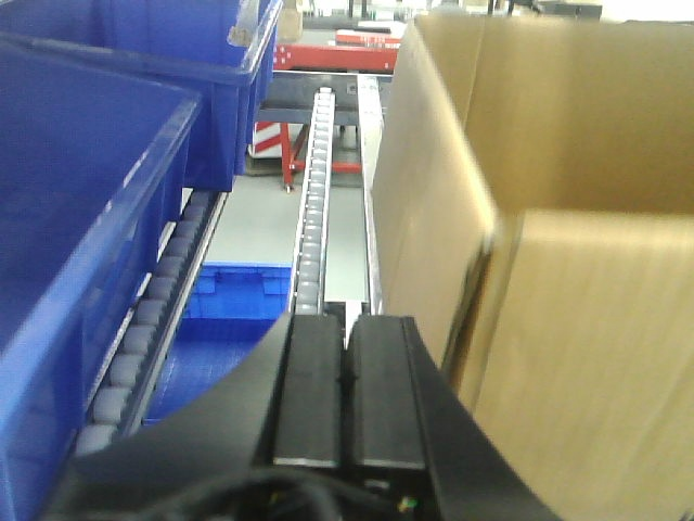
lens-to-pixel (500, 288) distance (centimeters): 19
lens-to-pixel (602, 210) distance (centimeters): 50
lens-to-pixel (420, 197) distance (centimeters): 29
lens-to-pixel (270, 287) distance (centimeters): 133
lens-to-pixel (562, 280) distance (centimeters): 19
